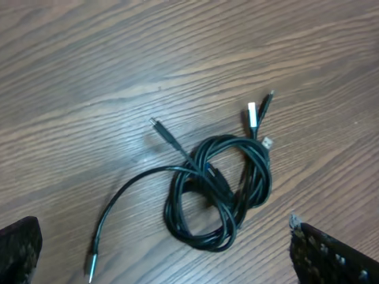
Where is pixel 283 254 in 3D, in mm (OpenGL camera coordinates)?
(111, -133, -311)

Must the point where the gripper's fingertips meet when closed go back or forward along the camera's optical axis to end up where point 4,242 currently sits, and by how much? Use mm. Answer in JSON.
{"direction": "back", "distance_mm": 24}

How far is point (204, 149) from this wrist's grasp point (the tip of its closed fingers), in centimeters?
18.3

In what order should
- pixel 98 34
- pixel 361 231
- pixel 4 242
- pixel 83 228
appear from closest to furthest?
pixel 4 242 < pixel 83 228 < pixel 98 34 < pixel 361 231

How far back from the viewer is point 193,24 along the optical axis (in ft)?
1.04

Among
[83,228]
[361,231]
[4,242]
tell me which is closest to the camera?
[4,242]

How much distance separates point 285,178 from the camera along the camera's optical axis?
32.3 centimetres

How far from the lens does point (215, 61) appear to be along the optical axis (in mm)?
319

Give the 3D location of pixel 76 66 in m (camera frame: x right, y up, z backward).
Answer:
(-0.125, 0.084, -0.276)

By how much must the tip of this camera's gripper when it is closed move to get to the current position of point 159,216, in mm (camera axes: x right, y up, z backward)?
(-24, -48, -185)

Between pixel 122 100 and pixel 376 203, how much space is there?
349 mm

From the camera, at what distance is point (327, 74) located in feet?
1.17

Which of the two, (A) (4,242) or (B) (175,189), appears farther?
(B) (175,189)

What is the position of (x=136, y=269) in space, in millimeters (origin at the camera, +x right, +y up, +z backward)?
(-56, -135, -267)

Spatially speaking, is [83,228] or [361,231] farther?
[361,231]

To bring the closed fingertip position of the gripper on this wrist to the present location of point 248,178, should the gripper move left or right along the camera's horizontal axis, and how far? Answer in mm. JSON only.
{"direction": "right", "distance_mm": 74}

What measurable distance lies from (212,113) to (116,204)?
0.498ft

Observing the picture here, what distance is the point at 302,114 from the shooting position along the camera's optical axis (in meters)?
0.34

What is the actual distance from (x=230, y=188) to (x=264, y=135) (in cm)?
8.5

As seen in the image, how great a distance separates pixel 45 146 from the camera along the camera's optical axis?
259 millimetres

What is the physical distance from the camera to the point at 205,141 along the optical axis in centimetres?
27.6

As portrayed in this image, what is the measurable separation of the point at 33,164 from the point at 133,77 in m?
0.14

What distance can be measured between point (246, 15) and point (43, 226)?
1.139 ft

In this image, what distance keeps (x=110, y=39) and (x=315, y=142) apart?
0.928 ft

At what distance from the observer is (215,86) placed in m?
0.32

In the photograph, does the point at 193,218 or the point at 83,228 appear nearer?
the point at 83,228

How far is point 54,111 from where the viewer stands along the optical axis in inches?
10.43
